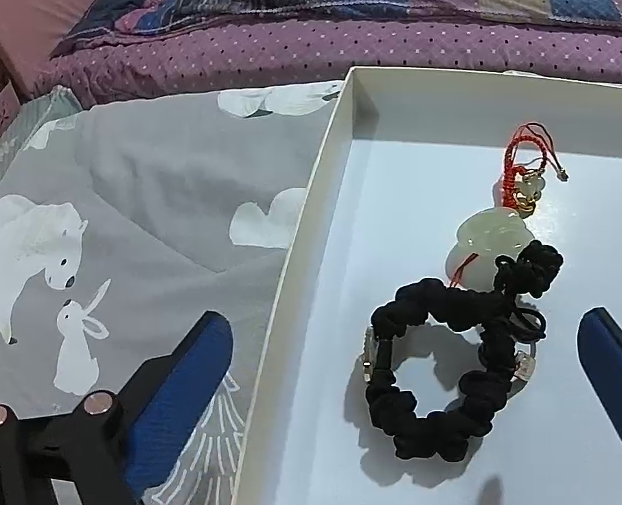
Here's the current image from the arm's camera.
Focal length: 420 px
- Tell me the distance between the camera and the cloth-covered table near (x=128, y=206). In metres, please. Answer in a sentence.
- By my estimate, the cloth-covered table near (x=128, y=206) is 0.246 m from the camera.
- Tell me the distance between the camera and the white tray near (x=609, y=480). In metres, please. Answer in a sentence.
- By my estimate, the white tray near (x=609, y=480) is 0.117 m from the camera.
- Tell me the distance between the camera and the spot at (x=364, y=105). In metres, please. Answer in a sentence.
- By my estimate, the spot at (x=364, y=105) is 0.232 m from the camera.
